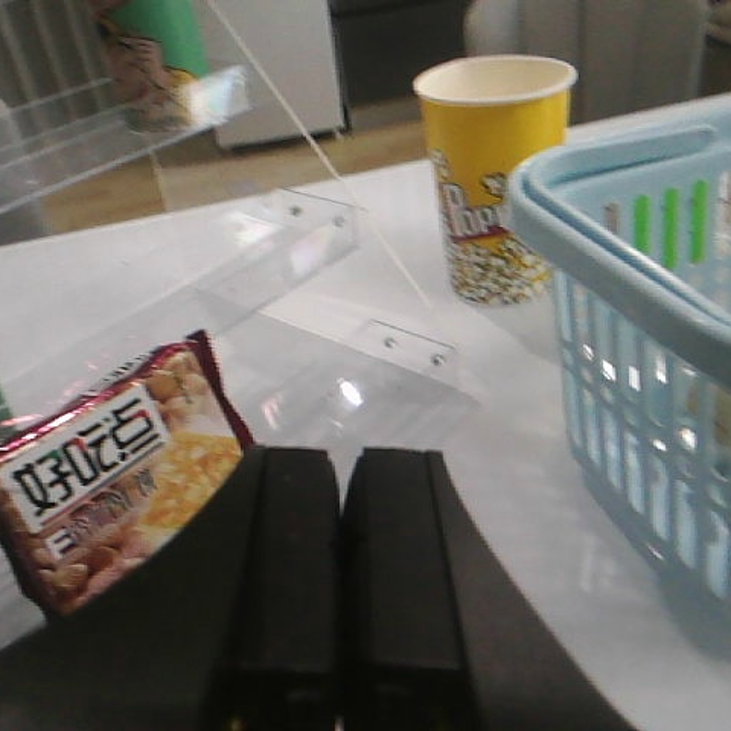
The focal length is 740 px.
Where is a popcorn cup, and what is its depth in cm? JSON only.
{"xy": [494, 110], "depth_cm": 53.6}
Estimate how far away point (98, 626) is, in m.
0.07
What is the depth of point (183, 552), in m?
0.08
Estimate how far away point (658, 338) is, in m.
0.27
